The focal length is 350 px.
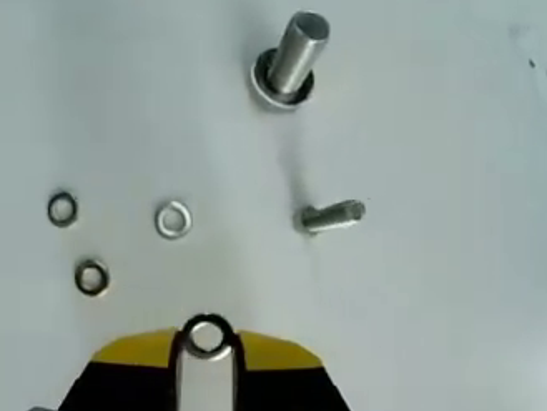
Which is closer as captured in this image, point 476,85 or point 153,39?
point 153,39

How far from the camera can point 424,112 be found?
0.742ft

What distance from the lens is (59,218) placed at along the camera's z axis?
0.536ft

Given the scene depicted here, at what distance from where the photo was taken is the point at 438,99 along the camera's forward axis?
23.2cm

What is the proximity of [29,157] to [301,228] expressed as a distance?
0.523 feet

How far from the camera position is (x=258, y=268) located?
186 millimetres

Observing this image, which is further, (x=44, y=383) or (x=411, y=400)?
(x=411, y=400)

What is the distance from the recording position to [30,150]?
16.3cm

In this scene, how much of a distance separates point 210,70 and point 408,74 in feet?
0.459

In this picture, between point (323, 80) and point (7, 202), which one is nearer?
point (7, 202)

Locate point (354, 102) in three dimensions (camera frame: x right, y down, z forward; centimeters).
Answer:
(5.3, -6.3, 21.3)

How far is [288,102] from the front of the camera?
18.5cm

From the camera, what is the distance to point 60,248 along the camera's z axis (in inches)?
6.37

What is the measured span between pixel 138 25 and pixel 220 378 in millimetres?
214

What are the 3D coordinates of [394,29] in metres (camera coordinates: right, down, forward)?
(0.098, -0.127, 0.233)

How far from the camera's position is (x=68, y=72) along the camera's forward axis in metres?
0.174

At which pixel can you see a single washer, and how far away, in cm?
(208, 321), 12.1 cm

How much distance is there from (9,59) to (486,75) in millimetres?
367
